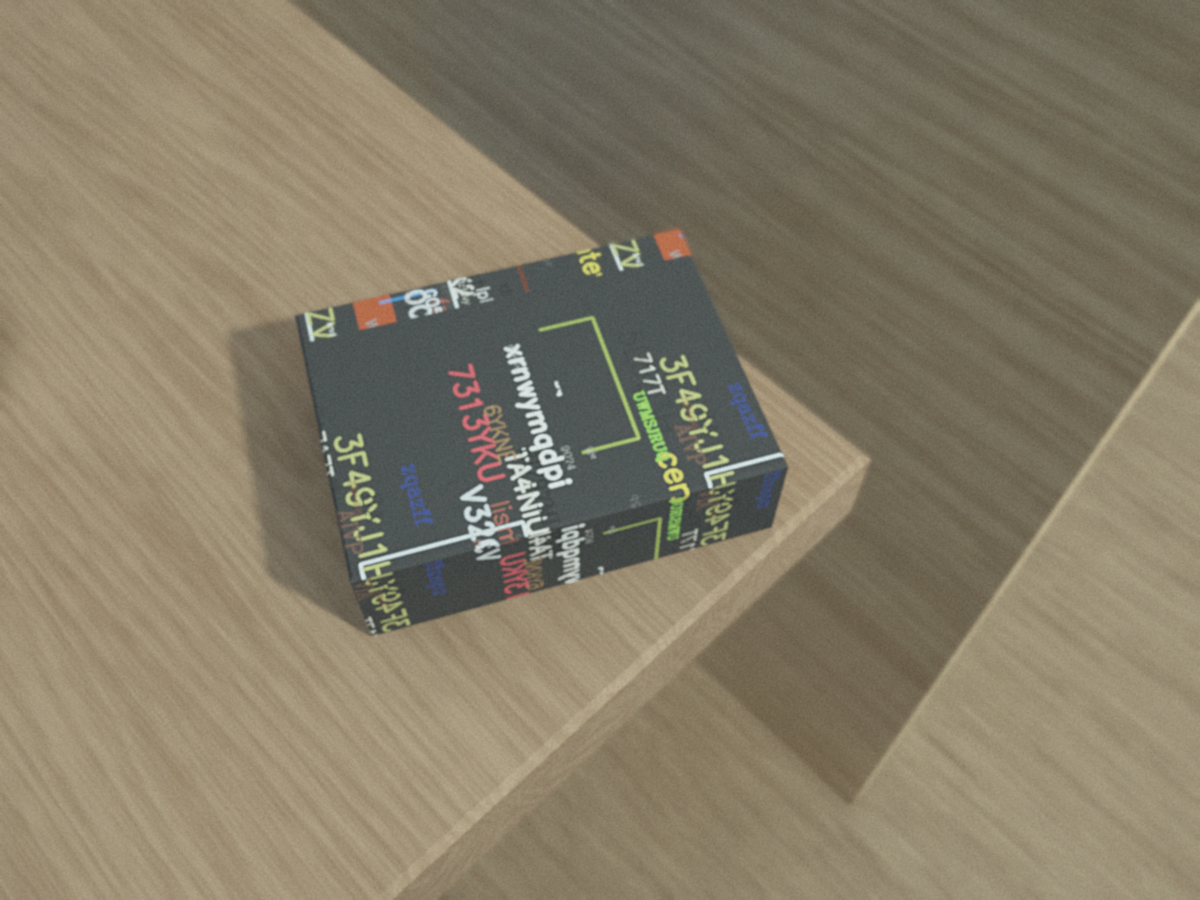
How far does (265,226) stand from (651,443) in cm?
14.1

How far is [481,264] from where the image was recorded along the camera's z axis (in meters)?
0.31

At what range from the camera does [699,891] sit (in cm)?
111.2

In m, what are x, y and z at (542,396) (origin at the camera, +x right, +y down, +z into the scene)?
(-0.013, -0.012, 0.255)

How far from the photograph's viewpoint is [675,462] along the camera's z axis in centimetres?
24.6

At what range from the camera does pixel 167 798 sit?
23.5cm

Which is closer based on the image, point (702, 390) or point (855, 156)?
point (702, 390)

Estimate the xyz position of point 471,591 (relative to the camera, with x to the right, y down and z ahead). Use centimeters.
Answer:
(-2.8, 3.1, 25.0)

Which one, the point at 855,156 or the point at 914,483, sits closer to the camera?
the point at 855,156

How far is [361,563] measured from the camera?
232 millimetres

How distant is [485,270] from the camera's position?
0.31 m

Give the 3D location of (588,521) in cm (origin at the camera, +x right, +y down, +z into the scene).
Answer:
(-0.2, 1.5, 23.9)

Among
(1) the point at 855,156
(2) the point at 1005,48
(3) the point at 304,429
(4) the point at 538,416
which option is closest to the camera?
(4) the point at 538,416

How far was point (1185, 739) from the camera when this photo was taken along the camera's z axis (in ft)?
3.92

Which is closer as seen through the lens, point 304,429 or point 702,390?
point 702,390

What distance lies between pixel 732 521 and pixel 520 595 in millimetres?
51

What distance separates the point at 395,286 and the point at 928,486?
493 mm

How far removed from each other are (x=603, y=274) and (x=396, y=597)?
9.1cm

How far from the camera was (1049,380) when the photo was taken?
58.6 cm

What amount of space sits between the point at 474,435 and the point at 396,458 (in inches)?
0.68

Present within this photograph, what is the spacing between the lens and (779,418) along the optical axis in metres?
0.29

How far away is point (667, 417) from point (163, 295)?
0.15 m

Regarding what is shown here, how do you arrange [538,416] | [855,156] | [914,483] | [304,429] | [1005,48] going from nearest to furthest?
[538,416], [304,429], [1005,48], [855,156], [914,483]
